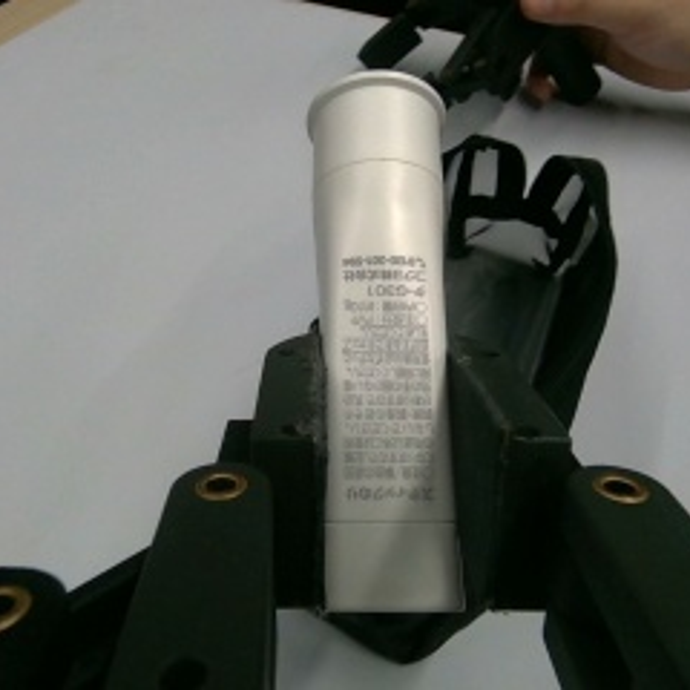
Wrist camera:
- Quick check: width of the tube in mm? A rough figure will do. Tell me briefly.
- Edge to edge, the tube spans 19mm.
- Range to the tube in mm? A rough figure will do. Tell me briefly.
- By my estimate, the tube is 97mm from the camera.
